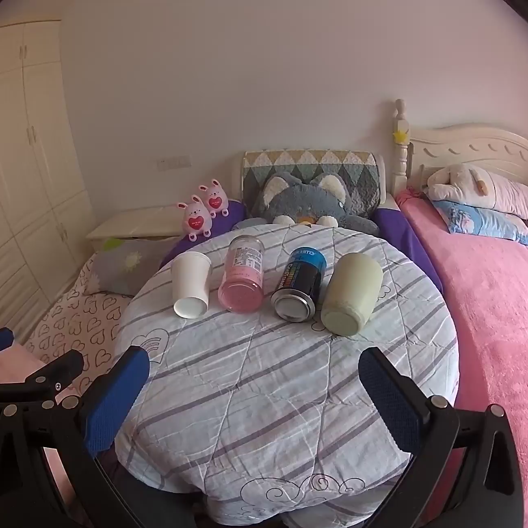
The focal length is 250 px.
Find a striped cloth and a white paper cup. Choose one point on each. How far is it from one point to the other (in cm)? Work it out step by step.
Striped cloth: pixel (253, 411), depth ≈ 25.1 cm
White paper cup: pixel (192, 266), depth ≈ 39.0 cm
Difference in the image plane ≈ 19.2 cm
Depth difference = 39.0 - 25.1 = 13.9 cm
Straight-line distance = √(difference in the image plane² + depth difference²) = √(19.2² + 13.9²) = 23.7 cm
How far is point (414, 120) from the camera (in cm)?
87.7
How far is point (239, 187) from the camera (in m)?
1.183
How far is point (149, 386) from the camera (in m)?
0.285
